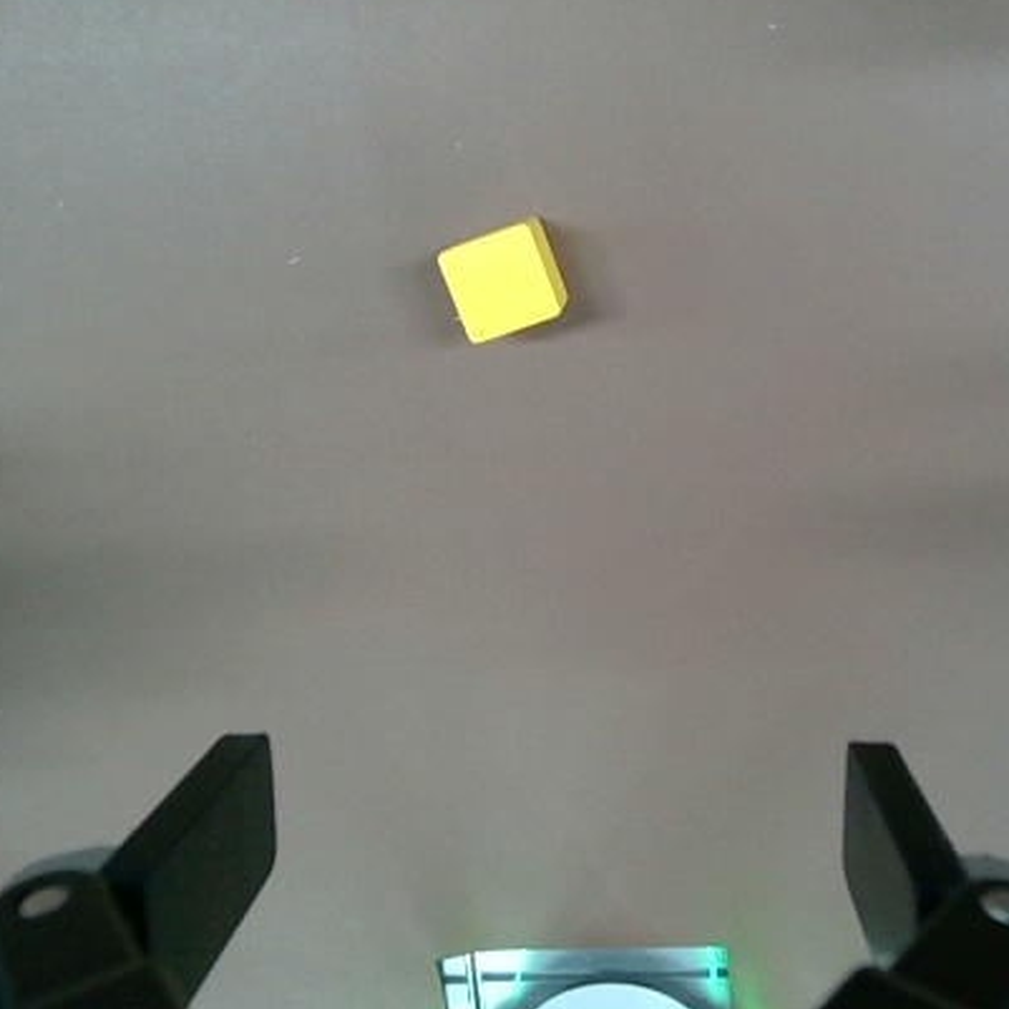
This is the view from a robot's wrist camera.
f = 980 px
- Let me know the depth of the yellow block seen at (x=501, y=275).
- 49.0 cm.
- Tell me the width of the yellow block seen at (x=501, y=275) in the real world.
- 5.4 cm.
